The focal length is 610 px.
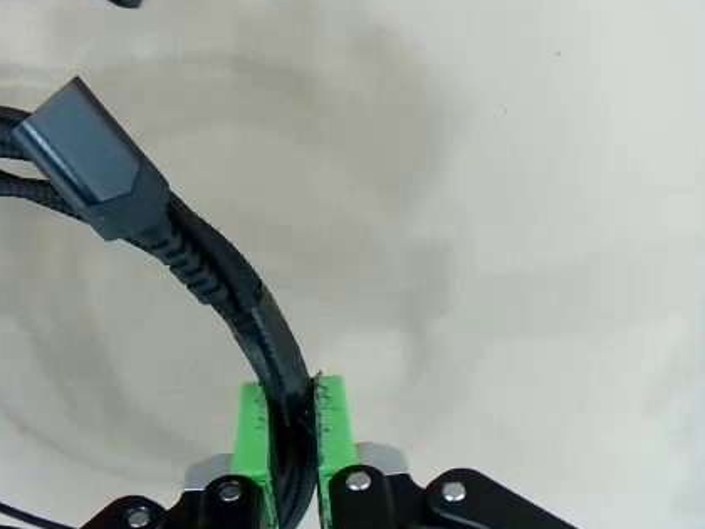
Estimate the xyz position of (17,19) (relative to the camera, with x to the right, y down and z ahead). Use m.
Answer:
(-0.099, -0.073, 0.151)

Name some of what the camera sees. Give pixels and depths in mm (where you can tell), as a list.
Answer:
- coiled black cable (158,225)
- table (563,74): 181 mm

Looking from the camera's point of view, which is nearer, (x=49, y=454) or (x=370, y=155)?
(x=370, y=155)

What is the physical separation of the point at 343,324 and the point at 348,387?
2.6 centimetres

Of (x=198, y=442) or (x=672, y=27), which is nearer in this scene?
(x=672, y=27)

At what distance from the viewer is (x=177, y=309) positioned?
7.71 inches

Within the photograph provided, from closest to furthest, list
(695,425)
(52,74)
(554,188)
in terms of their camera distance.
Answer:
(52,74)
(554,188)
(695,425)

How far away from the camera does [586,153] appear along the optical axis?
0.193 metres

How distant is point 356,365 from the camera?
0.213 m

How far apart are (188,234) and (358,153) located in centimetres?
8.3

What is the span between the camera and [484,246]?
0.661 feet

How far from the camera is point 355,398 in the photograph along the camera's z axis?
0.219 m

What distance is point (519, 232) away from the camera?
0.201m

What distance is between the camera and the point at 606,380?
0.234 meters

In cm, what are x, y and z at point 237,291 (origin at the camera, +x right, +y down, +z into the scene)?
(-2.3, 0.6, 12.2)

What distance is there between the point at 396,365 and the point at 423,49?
0.356 feet

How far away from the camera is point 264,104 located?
0.569 ft

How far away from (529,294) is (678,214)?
6.8 cm
